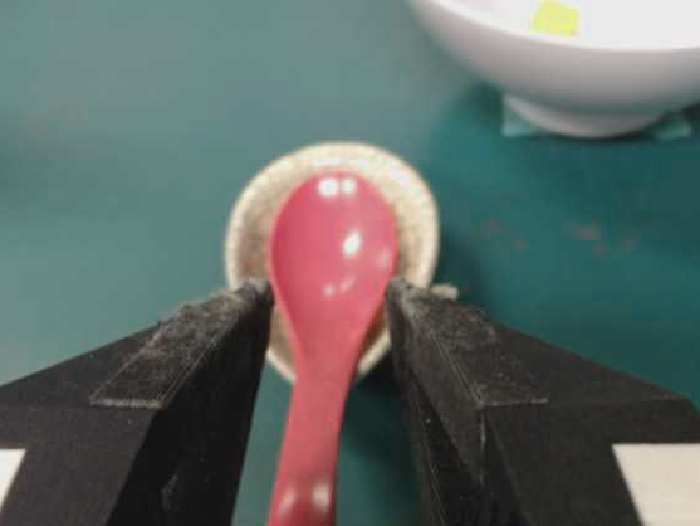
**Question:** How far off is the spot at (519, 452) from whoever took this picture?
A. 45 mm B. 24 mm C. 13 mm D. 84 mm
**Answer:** D. 84 mm

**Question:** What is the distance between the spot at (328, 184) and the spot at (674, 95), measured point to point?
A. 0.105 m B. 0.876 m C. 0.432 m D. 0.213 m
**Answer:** A. 0.105 m

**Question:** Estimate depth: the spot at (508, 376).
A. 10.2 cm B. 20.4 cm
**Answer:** A. 10.2 cm

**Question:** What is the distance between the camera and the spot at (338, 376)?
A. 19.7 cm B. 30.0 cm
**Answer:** A. 19.7 cm

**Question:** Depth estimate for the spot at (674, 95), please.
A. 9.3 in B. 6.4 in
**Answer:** A. 9.3 in

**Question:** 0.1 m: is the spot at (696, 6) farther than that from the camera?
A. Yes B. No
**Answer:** A. Yes

